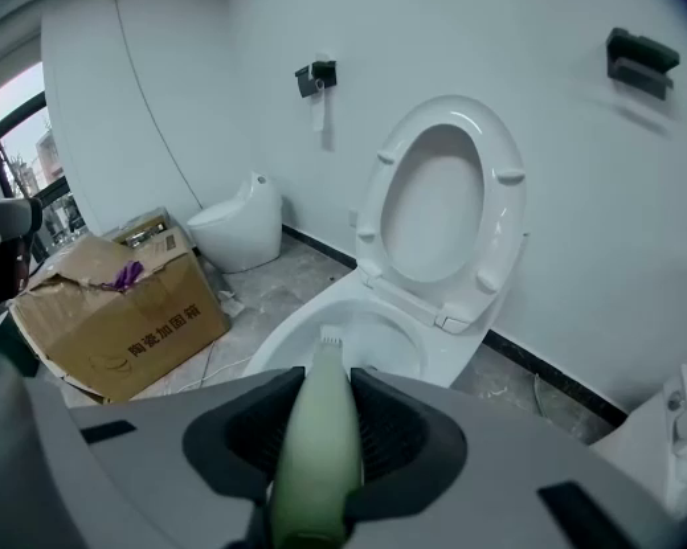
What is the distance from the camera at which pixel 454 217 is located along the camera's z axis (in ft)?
1.27

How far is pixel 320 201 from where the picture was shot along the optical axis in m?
1.20

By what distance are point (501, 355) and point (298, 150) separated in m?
1.53

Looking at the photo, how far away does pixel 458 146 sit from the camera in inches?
12.63

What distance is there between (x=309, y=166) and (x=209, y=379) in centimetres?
124.3

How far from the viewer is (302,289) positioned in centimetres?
116.3

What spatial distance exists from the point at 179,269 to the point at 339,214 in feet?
2.81

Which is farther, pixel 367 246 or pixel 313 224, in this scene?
pixel 313 224

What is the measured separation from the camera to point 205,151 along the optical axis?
1.28 metres

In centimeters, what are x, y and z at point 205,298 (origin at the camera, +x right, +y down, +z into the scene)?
(-60.0, 10.6, 76.0)

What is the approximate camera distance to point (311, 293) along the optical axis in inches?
44.42

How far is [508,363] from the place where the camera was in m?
0.68

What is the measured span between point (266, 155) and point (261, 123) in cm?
25.1

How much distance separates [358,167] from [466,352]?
860 mm

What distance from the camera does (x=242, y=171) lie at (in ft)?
5.07

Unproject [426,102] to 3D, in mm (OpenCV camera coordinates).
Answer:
(171, -341, 312)

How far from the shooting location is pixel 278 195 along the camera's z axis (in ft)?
4.05

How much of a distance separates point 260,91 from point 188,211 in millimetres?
1111

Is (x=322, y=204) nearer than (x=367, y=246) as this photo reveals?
No

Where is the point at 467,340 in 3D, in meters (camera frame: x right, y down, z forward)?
(0.271, 0.143, 0.388)

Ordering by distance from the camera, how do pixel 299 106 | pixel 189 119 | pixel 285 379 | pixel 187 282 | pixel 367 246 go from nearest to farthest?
pixel 285 379 → pixel 367 246 → pixel 187 282 → pixel 299 106 → pixel 189 119

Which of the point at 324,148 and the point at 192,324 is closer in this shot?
the point at 192,324

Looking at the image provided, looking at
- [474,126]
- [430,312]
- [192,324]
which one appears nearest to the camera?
[474,126]
